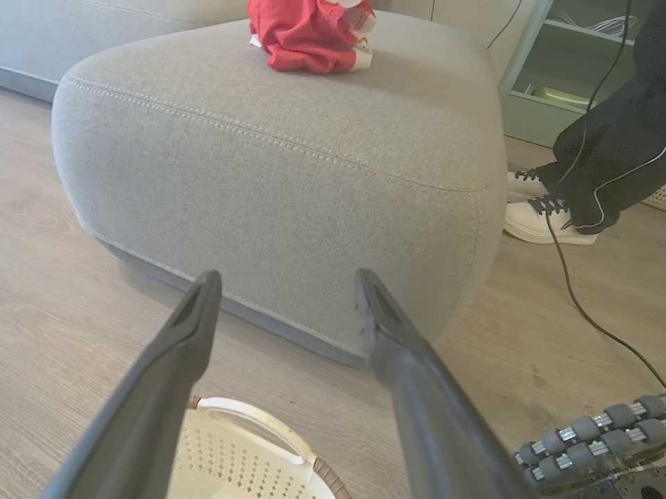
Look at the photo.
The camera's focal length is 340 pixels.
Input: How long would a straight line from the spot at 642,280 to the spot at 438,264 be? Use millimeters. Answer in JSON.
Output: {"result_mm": 864}
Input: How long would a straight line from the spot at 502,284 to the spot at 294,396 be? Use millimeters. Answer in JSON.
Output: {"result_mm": 529}
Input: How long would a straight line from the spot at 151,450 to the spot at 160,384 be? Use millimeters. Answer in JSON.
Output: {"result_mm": 13}
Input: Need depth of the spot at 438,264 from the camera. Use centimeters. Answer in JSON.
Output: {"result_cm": 32.9}
